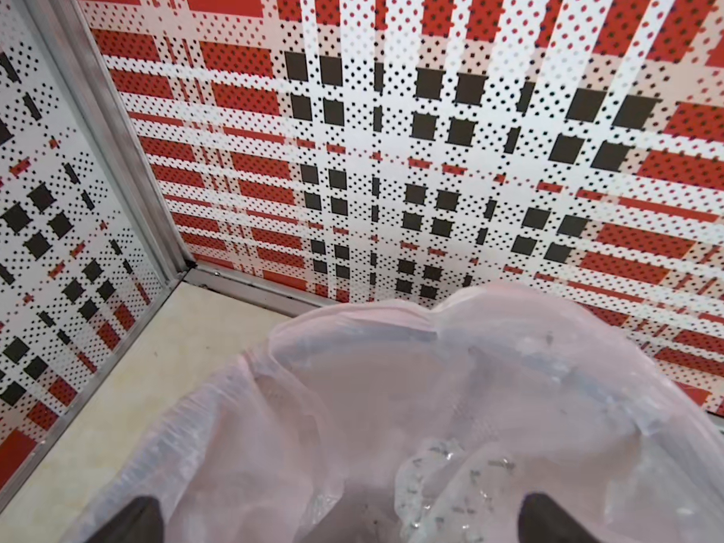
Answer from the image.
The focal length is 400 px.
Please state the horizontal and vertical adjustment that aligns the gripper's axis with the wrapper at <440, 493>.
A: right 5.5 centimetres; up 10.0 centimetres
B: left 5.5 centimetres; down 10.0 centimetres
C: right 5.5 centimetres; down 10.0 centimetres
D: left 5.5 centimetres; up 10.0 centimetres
C
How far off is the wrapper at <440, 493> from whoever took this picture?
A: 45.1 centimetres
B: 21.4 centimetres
B
